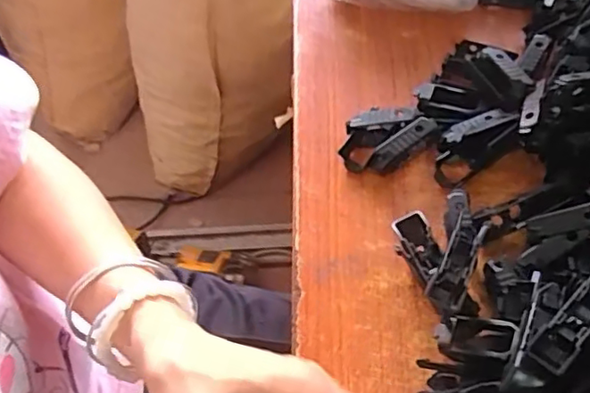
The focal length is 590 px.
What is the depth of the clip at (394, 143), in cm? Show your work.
Endpoints: (346, 131), (440, 129)
Real size ~ 6.1 cm
Apparent size = sqrt((440 - 346)**2 + (131 - 129)**2) = 94 px
Distance = focal length * real size / apparent size = 590 * 6.1 / 94 = 38.3 cm
